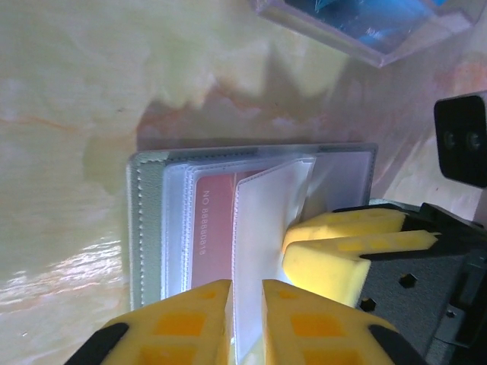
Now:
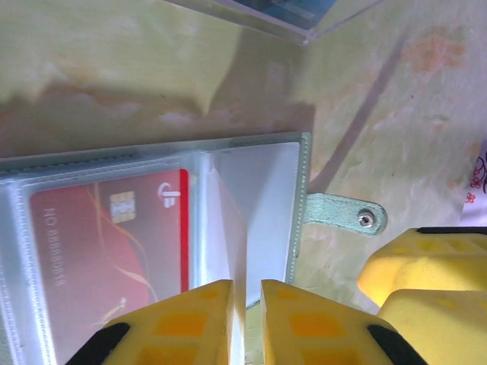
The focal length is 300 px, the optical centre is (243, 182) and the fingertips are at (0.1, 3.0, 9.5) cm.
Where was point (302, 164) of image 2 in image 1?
[370, 172]
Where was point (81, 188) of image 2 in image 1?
[227, 177]
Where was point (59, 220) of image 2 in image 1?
[210, 200]
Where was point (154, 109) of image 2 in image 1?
[269, 114]
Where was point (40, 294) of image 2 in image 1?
[189, 260]
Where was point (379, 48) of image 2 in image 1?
[435, 71]
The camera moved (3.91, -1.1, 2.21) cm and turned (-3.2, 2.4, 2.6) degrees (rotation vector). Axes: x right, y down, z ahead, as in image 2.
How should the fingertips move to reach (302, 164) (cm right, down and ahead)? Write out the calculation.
In image 1: (370, 172)
Lens distortion: small
With the camera's turn undone = (370, 172) rotated by (3.2, -2.4, -2.6) degrees = (355, 150)
Parallax in x = 355 - 302 = 53 px
Pixels from centre = 355 - 243 = 112 px
Depth = (focal length * move right - pixels from centre * move ahead) / parallax = (300 * 3.91 - 112 * 2.21) / 53 = (1173 - 247.52) / 53 = 925.48 / 53 = 17.5 cm
Right of the camera = (x - centre x) * depth / focal length = (302 - 243) * 17.5 / 300 = 3.4 cm
Down from the camera = (y - centre y) * depth / focal length = (164 - 182) * 17.5 / 300 = -1.1 cm
Offset = (right, down, depth) - fingertips = (3.4, -1.1, 17.5) - (0.1, 3.0, 9.5) = (3.3, -4.1, 8.0) cm
Between the fingers? no
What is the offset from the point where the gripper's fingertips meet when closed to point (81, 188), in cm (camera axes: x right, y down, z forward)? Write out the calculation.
In image 1: (227, 177)
Lens distortion: small
With the camera's turn undone = (227, 177) rotated by (3.2, -2.4, -2.6) degrees = (214, 161)
Parallax in x = 214 - 81 = 133 px
Pixels from centre = 214 - 243 = -29 px
Depth = (focal length * move right - pixels from centre * move ahead) / parallax = (300 * 3.91 - (-29) * 2.21) / 133 = (1173 - (-64.09)) / 133 = 1237.09 / 133 = 9.3 cm
Right of the camera = (x - centre x) * depth / focal length = (81 - 243) * 9.3 / 300 = -5.0 cm
Down from the camera = (y - centre y) * depth / focal length = (188 - 182) * 9.3 / 300 = 0.2 cm
Offset = (right, down, depth) - fingertips = (-5.0, 0.2, 9.3) - (0.1, 3.0, 9.5) = (-5.1, -2.8, -0.2) cm
Between the fingers? no
